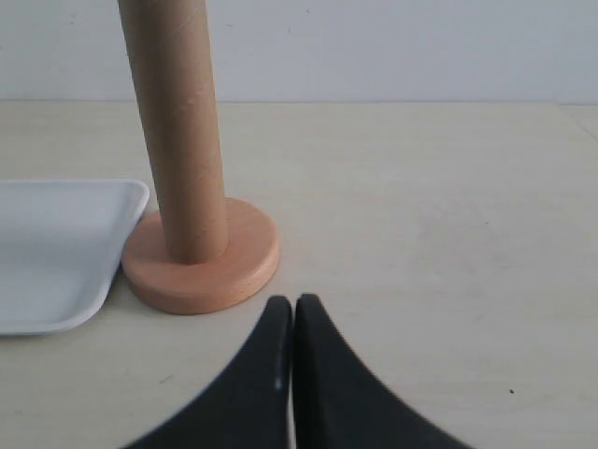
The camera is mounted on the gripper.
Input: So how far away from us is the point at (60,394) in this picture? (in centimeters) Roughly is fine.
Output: 29
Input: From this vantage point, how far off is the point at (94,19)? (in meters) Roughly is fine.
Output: 0.60
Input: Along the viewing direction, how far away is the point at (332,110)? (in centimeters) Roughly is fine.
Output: 65
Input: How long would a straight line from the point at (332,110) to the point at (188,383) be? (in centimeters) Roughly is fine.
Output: 45
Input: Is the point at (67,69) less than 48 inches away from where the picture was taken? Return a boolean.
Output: True
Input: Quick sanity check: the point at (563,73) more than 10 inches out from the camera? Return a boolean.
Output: True
